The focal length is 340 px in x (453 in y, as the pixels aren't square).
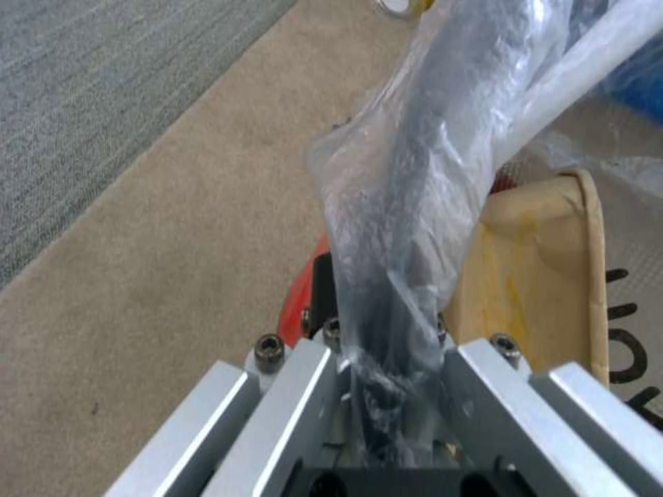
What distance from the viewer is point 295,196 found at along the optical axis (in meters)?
0.585

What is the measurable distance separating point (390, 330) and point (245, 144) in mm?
575

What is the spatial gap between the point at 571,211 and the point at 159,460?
15.7cm

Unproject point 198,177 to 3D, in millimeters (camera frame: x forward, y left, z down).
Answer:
(552, 217, -85)

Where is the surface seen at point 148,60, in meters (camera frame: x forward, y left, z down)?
(0.668, 0.365, -0.279)

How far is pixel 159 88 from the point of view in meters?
0.636

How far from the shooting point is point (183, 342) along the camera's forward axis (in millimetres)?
420

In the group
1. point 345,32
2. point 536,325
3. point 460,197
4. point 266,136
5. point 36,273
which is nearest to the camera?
point 460,197

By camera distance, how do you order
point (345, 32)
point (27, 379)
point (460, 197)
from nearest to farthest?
point (460, 197)
point (27, 379)
point (345, 32)

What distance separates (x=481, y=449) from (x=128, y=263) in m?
0.482

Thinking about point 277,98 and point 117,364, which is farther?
point 277,98

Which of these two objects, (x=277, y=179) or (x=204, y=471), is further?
(x=277, y=179)

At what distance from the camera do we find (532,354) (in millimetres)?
149

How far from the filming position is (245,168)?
0.589m

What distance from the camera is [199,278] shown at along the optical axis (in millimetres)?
467

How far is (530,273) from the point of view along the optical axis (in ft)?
0.489

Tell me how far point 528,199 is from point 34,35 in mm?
843

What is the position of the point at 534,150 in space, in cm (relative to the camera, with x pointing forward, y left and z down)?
(16.4, -10.0, -3.5)

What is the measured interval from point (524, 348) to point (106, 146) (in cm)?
61.4

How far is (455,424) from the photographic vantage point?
0.295ft

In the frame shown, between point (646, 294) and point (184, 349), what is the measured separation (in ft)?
1.400

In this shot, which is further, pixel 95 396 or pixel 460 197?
pixel 95 396

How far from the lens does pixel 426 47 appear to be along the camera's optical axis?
0.102 m
